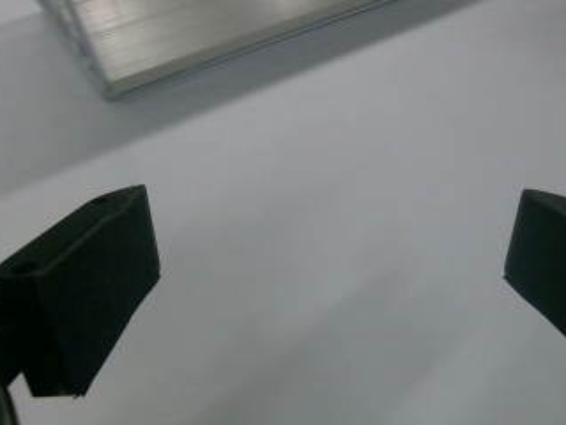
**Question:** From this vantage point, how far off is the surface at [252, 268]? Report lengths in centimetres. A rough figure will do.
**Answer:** 18

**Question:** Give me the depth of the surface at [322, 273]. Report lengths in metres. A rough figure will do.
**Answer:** 0.17

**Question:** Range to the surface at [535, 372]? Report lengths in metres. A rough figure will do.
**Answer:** 0.14

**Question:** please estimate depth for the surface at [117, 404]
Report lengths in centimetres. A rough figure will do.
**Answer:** 14

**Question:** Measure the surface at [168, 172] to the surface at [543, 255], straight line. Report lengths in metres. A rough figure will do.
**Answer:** 0.18

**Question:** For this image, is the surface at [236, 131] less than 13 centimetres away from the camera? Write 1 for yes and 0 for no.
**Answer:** 0

